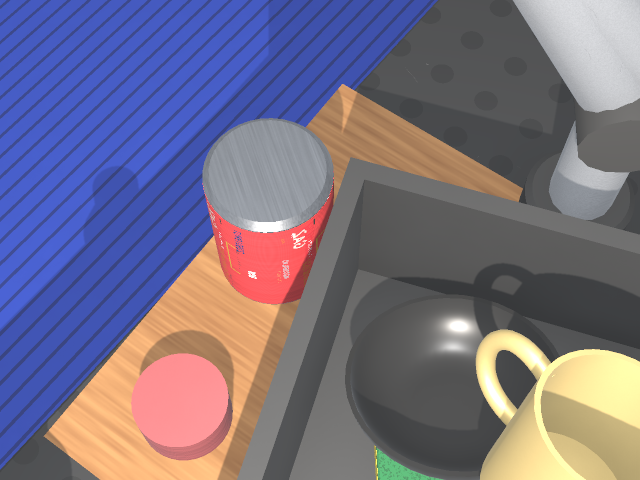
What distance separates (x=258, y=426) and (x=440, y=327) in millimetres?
159

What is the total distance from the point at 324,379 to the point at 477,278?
0.368 ft

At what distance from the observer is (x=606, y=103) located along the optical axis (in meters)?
0.51

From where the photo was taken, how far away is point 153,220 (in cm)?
143.1

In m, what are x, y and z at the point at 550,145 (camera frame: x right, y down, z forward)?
(0.160, -0.066, 0.688)

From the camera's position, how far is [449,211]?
0.54 meters

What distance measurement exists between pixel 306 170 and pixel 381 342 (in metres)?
0.11

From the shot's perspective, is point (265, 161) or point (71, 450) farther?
point (71, 450)

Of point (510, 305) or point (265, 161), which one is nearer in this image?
point (265, 161)

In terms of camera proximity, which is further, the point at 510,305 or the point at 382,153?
the point at 382,153

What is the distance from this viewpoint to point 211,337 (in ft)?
2.05

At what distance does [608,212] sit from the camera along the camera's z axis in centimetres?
62.5

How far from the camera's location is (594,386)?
482 mm

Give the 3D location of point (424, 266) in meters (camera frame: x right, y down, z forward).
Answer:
(0.064, 0.016, 0.610)

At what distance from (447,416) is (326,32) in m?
1.10

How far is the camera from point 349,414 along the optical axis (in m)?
0.60

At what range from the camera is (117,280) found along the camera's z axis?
1.39 metres
